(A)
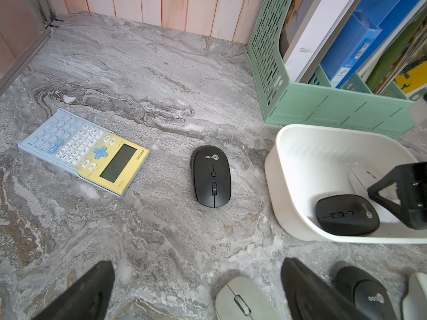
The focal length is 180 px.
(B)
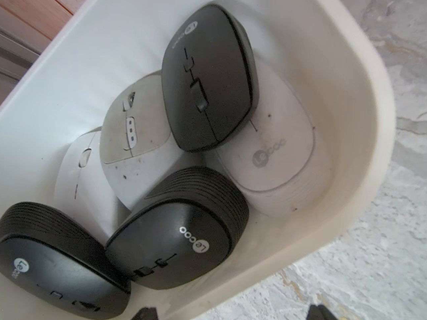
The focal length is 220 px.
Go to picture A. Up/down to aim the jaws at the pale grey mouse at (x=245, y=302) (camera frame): down
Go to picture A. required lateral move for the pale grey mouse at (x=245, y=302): right
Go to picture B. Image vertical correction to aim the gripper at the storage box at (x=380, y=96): up
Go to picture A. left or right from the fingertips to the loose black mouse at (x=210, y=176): right
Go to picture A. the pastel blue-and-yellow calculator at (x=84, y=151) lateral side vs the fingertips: left
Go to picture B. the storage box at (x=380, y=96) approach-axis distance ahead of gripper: 20 mm
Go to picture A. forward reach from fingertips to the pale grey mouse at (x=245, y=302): 46 mm
